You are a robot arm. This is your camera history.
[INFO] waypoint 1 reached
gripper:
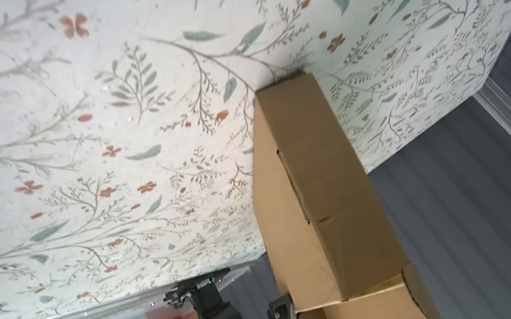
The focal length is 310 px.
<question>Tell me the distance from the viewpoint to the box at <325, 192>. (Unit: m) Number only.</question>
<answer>0.217</answer>
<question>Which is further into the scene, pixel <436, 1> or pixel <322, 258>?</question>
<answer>pixel <436, 1></answer>
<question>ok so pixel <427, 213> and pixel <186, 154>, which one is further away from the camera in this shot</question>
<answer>pixel <427, 213></answer>
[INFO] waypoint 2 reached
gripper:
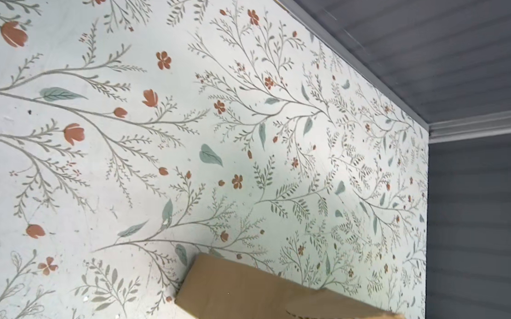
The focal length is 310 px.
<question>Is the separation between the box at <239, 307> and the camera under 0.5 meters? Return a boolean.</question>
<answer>True</answer>
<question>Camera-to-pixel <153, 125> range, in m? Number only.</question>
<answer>0.294</answer>
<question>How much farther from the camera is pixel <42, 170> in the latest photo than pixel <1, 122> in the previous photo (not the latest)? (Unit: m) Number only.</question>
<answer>0.074</answer>
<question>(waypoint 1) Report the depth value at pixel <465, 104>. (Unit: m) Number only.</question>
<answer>0.816</answer>
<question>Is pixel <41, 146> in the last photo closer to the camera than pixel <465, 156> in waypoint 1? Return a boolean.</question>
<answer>True</answer>
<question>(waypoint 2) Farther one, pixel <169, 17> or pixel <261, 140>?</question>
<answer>pixel <261, 140></answer>
